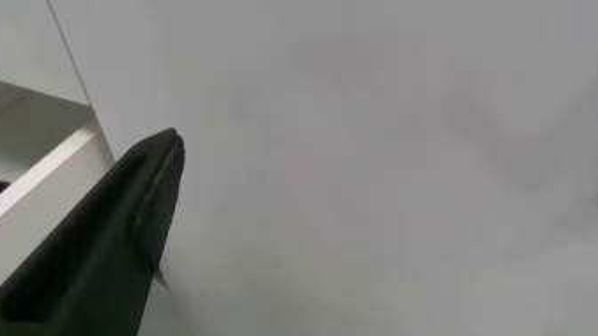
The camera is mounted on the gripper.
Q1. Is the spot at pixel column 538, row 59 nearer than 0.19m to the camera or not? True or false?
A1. False

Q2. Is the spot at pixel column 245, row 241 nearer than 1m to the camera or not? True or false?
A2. True

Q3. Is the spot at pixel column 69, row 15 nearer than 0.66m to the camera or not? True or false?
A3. True

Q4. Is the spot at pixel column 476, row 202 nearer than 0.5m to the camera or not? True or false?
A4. True

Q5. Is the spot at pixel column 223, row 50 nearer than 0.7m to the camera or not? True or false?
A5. True

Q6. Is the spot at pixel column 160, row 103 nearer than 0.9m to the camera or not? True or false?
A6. True

